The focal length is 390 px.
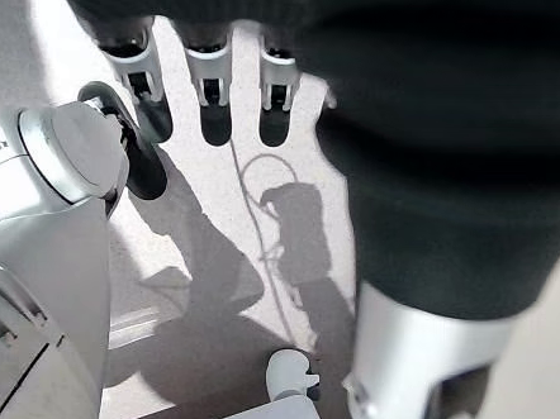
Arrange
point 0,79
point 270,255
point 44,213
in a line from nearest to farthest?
1. point 44,213
2. point 0,79
3. point 270,255

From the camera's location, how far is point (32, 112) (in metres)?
0.268

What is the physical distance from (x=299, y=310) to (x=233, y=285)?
15.1 centimetres

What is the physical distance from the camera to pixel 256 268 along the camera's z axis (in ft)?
2.455

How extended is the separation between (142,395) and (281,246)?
0.422 metres

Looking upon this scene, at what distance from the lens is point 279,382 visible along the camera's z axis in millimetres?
743

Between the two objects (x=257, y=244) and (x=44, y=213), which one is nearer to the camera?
(x=44, y=213)

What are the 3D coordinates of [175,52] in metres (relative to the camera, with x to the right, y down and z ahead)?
(-0.170, -0.249, 0.633)

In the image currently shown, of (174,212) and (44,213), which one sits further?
(174,212)

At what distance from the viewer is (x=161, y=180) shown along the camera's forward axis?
2.135 feet

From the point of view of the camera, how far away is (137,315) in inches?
27.82

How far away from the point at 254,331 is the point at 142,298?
23.5 cm

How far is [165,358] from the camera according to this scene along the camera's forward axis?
2.417 ft

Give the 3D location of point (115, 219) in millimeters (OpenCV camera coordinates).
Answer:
(-295, 16, 662)

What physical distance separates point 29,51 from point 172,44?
20.7cm

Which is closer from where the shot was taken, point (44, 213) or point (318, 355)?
point (44, 213)

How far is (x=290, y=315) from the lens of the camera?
78.5 centimetres

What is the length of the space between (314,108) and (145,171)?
31.3 centimetres

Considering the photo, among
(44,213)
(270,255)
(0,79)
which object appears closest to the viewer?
(44,213)

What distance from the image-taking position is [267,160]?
0.710 m

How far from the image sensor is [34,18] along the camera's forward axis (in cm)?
54.3

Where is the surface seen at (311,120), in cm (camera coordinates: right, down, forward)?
(4.9, -15.5, 71.5)

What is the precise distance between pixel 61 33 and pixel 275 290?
1.816 feet
